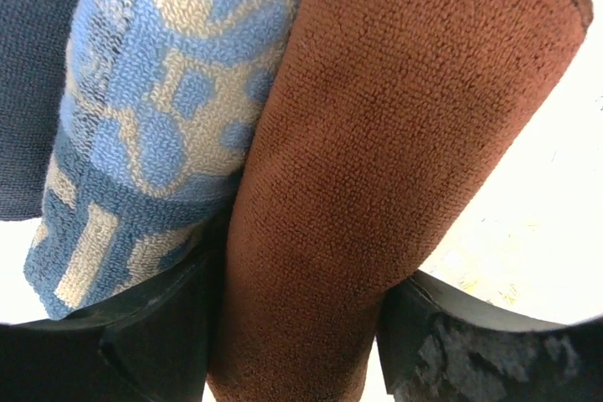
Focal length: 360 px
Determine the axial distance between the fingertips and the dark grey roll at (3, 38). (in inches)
Approximately 0.6in.
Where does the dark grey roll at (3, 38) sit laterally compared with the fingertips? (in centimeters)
Left: 7.9cm.
